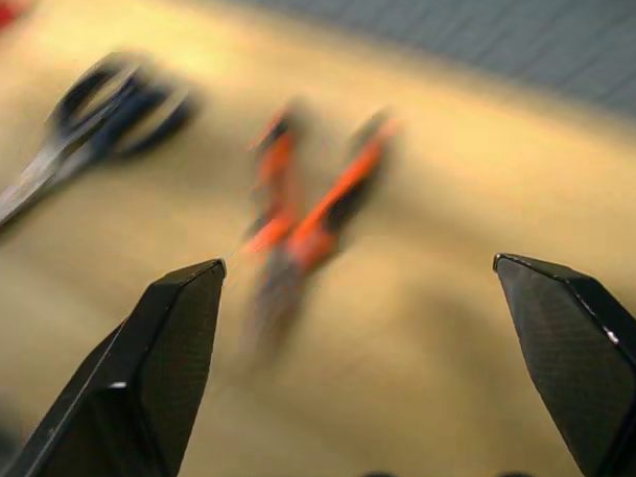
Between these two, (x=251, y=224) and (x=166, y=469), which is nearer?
(x=166, y=469)

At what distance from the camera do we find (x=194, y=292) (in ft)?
0.279

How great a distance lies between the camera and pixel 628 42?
197mm

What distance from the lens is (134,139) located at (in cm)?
24.2

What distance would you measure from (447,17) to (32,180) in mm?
253

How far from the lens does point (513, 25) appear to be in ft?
0.711

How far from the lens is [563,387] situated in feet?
0.252

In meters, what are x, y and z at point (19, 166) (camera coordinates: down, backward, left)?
(-0.042, -0.235, 0.174)

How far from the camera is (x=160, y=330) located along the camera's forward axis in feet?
0.226

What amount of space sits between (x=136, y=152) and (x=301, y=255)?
0.405ft

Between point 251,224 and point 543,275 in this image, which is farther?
point 251,224

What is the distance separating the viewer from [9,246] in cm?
21.4

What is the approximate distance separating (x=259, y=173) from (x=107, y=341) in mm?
163

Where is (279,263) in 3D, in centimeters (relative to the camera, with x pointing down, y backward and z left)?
(1.2, -19.0, 1.8)

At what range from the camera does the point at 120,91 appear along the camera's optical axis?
257 mm

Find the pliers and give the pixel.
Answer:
[310,242]

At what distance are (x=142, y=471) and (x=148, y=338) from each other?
0.022 m

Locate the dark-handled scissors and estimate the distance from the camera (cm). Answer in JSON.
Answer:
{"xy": [97, 121], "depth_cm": 24.5}
